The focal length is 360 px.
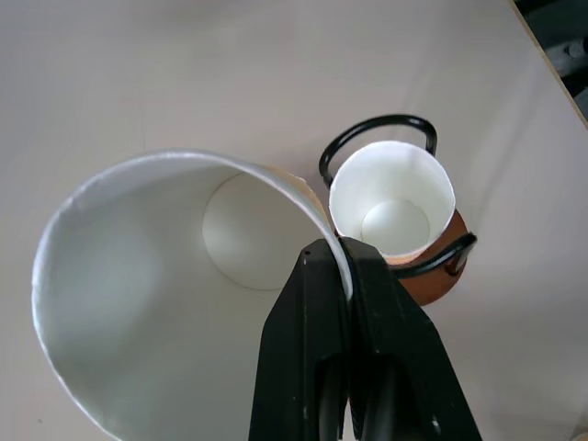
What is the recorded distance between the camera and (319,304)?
66 mm

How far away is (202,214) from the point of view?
0.155 m

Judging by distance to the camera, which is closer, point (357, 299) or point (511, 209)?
point (357, 299)

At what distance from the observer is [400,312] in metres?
0.065

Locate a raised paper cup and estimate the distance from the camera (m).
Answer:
(165,303), 0.127 m

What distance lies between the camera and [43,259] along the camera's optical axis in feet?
0.250

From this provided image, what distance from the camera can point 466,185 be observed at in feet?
0.982

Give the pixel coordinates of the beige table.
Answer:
(184, 73)

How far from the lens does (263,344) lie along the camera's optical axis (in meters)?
0.063

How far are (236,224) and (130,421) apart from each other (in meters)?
0.087

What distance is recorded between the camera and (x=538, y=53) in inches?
12.17

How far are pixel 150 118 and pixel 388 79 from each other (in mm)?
268

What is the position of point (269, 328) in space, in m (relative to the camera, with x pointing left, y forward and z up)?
(0.004, 0.065, -0.019)

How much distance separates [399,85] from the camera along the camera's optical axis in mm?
344

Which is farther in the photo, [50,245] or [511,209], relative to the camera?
[511,209]

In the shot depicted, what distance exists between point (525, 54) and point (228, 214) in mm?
315

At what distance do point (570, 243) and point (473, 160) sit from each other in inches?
3.70

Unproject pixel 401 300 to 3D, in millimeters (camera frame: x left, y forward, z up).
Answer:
(-20, 67, -15)

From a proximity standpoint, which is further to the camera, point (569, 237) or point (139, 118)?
point (139, 118)
